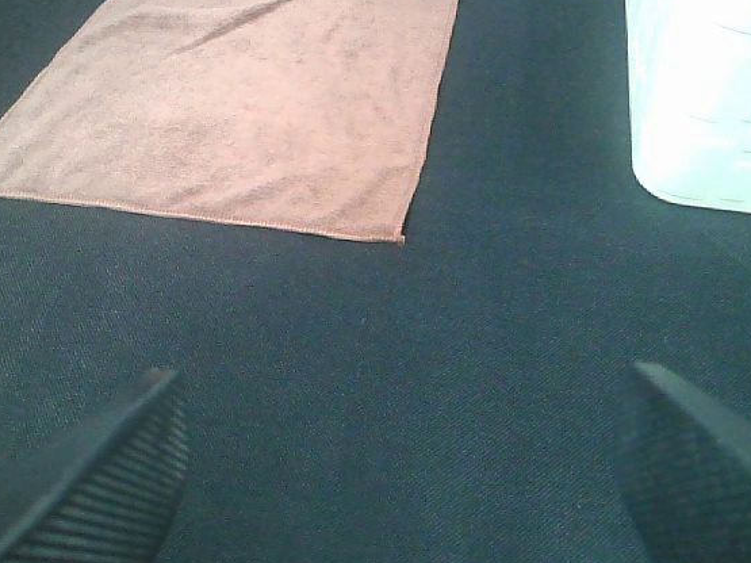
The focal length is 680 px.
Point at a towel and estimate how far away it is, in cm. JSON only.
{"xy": [225, 95], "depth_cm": 54.6}
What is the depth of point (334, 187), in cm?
48.1
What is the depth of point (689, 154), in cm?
42.8
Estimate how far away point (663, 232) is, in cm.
45.3
